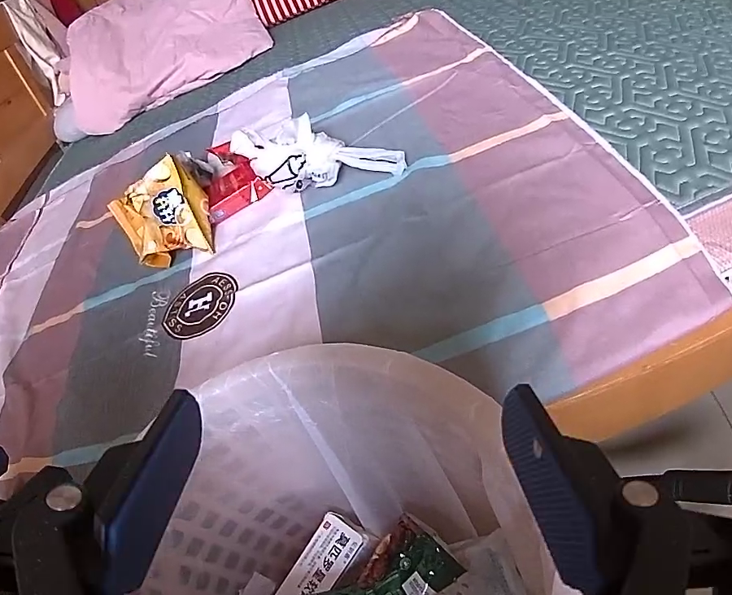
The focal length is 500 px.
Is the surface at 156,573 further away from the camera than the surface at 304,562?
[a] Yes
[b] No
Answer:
[b]
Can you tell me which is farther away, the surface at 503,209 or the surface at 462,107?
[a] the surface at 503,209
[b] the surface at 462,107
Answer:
[b]
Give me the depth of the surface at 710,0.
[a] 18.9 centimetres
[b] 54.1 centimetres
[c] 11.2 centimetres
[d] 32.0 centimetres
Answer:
[b]
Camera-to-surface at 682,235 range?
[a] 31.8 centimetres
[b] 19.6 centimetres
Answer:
[a]
